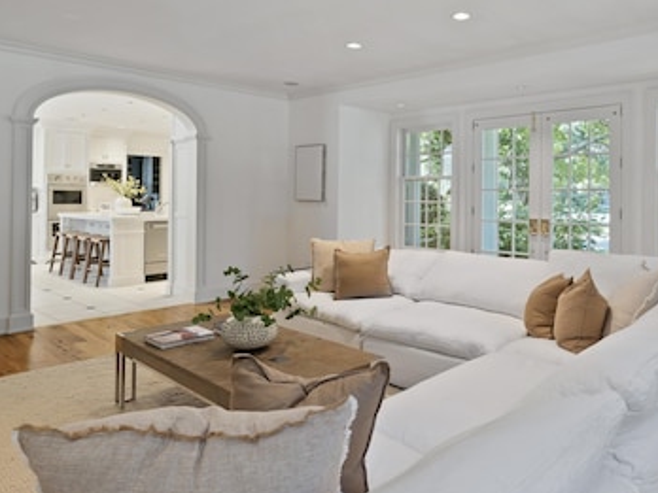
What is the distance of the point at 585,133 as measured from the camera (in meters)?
4.60

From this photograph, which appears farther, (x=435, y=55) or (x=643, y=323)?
(x=435, y=55)

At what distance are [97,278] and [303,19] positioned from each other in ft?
17.7

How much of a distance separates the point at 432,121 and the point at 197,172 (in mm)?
2691

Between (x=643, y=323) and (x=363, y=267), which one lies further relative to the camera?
(x=363, y=267)

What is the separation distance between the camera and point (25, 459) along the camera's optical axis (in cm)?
86

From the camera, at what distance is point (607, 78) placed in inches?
163

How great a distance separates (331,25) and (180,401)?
2737 mm

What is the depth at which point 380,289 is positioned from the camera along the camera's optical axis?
4.12m

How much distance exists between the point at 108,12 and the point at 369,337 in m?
2.89

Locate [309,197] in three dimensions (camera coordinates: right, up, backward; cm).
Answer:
(-19, 61, -653)

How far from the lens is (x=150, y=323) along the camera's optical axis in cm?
555

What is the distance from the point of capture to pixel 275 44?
456 cm

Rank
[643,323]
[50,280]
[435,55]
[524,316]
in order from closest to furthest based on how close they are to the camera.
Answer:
[643,323]
[524,316]
[435,55]
[50,280]

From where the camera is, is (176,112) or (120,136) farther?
(120,136)

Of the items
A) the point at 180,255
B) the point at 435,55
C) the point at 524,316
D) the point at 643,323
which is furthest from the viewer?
the point at 180,255

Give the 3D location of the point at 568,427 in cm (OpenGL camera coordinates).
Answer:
(45, -34, -97)

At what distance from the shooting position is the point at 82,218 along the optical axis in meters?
8.57

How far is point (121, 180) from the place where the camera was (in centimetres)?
1119

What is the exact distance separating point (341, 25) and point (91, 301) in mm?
4505

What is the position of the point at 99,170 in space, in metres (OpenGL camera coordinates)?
(-4.16, 1.48, -11.01)

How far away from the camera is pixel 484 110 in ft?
17.8

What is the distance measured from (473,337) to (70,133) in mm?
9568
